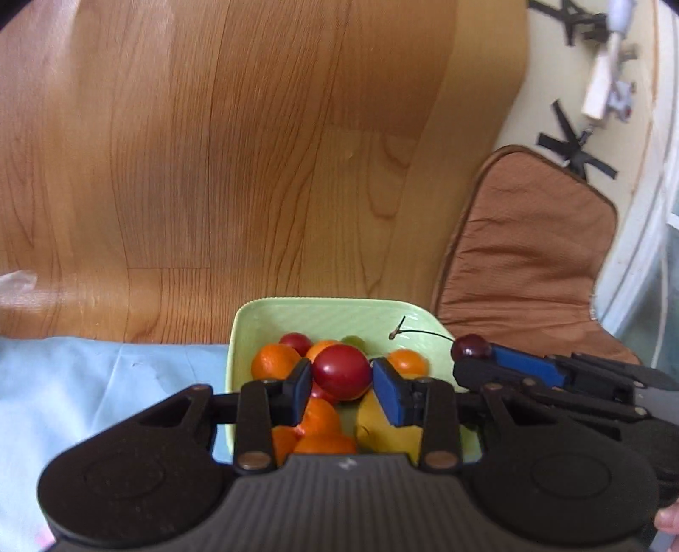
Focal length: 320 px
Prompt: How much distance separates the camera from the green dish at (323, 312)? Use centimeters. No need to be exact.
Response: 27 centimetres

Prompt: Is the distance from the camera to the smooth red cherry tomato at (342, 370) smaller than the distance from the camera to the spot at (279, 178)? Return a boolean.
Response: True

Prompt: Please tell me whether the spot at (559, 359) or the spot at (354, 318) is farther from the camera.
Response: The spot at (354, 318)

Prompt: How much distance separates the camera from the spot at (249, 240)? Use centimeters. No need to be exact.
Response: 27 centimetres

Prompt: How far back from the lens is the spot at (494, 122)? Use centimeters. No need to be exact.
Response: 25 centimetres

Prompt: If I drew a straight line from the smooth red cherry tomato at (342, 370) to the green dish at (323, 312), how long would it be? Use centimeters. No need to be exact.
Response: 13 centimetres

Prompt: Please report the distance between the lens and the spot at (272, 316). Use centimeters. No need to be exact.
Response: 26 centimetres

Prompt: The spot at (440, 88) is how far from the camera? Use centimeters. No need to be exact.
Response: 21 centimetres

